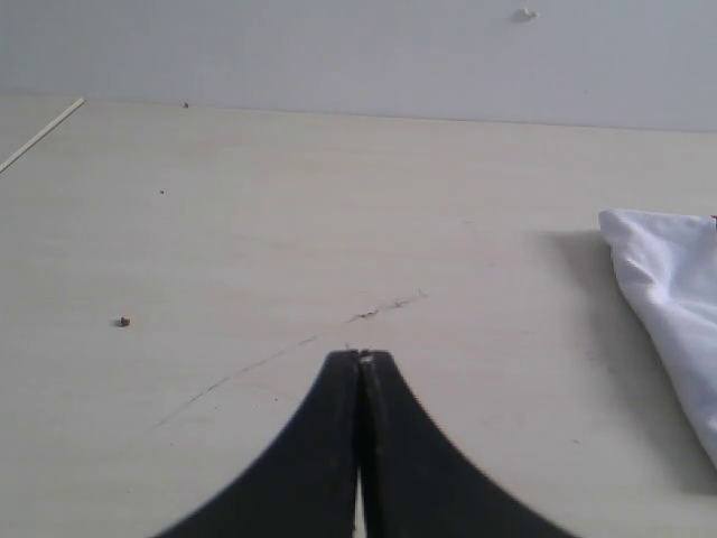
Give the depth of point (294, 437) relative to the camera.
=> 8.1 centimetres.
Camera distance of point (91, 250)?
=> 43.1 centimetres.
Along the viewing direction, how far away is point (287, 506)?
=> 6.4 centimetres.
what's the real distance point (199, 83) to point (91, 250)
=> 29.4 centimetres.
